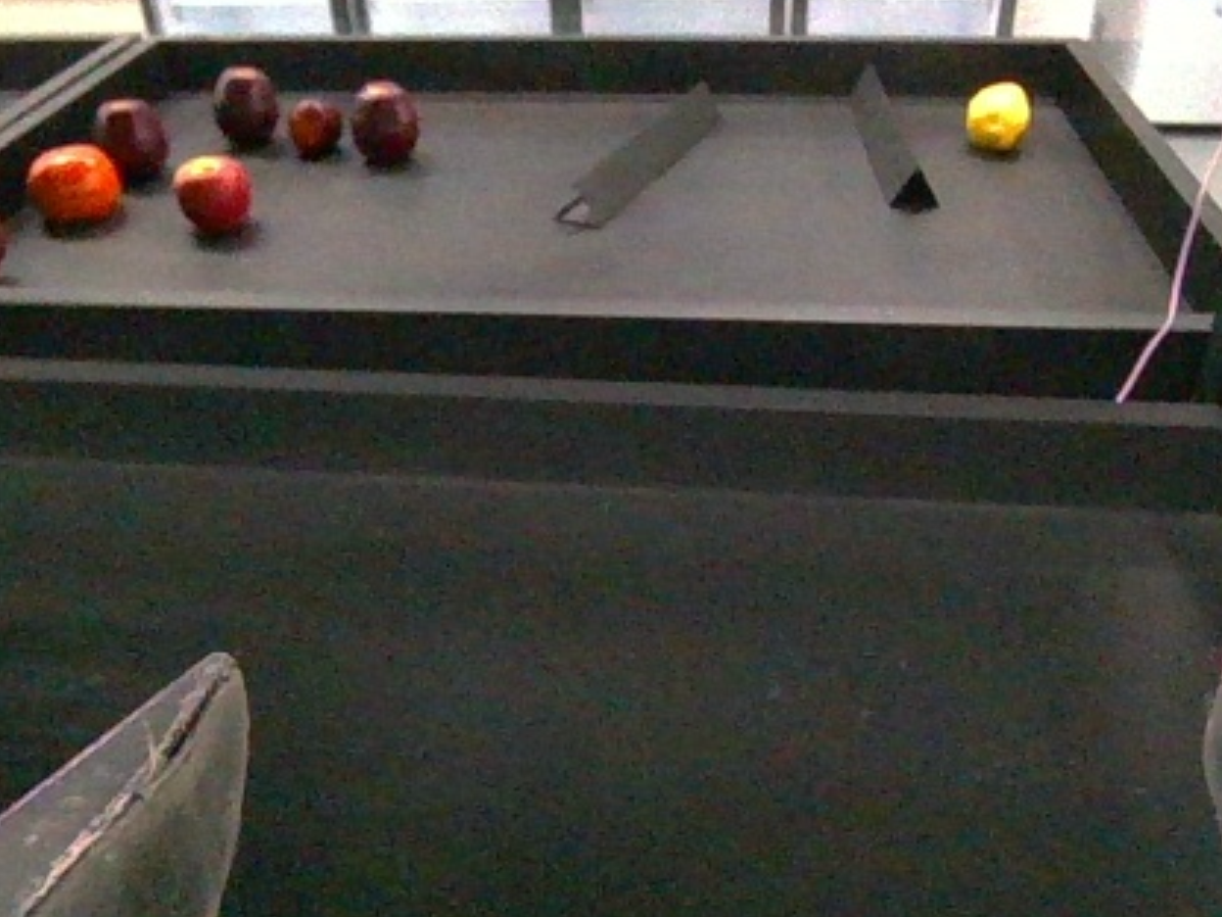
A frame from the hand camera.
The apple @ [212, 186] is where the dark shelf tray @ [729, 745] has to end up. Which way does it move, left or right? Left
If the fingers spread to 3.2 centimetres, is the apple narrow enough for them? No
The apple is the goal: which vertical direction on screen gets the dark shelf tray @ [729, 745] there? Up
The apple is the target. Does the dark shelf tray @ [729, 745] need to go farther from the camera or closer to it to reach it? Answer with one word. Farther
